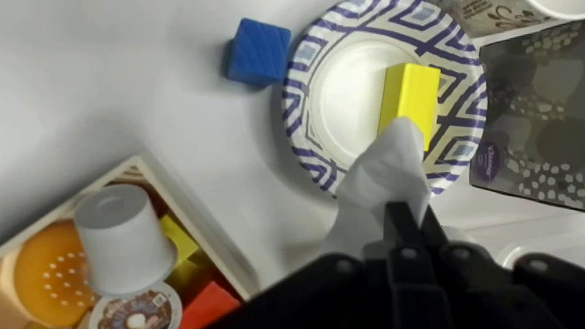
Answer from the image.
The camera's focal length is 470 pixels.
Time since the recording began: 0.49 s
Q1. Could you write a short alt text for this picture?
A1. A dark gripper holds something thin and white above a white table with colourful blocks and a box of assorted items.

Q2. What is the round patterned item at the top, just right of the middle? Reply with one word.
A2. Plate

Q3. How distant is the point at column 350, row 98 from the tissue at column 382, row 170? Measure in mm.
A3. 183 millimetres.

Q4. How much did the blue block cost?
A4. I can't tell the blue block's price from a photo.

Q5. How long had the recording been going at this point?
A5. The recording had been going for 0.49 s.

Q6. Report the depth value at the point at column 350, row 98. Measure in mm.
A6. 350 millimetres.

